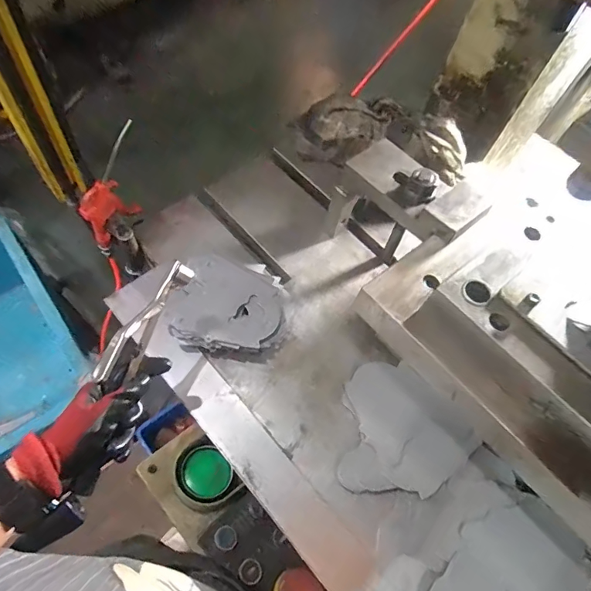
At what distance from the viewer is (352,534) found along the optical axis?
20.32 inches

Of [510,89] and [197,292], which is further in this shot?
[510,89]

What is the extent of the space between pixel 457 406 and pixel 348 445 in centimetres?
15.8

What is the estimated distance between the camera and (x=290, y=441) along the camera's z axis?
0.555 metres

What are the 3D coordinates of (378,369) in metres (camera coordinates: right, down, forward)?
(0.113, 0.106, 0.614)

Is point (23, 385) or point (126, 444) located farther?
point (23, 385)

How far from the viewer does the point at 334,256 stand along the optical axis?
0.726 meters

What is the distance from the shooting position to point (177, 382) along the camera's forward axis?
0.575 metres

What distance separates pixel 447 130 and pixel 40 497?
74.5 centimetres

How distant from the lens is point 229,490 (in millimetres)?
568

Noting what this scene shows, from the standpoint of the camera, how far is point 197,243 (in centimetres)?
74.3

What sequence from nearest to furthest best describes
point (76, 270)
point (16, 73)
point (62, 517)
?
point (62, 517), point (16, 73), point (76, 270)

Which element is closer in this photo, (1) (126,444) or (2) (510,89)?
(1) (126,444)

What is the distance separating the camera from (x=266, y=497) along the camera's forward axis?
0.522 meters

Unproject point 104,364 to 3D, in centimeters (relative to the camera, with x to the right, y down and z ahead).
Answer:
(-19.7, 7.1, 42.2)

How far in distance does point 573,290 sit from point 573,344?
0.202 ft

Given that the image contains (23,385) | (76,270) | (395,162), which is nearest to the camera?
(395,162)

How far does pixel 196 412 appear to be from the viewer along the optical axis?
56.1cm

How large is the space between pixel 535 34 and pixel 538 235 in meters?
0.400

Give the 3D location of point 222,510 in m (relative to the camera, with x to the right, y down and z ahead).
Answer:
(-0.102, 0.299, 0.574)

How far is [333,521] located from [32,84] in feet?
2.126

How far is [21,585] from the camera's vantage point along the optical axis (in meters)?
0.236

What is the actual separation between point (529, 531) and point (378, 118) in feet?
2.211
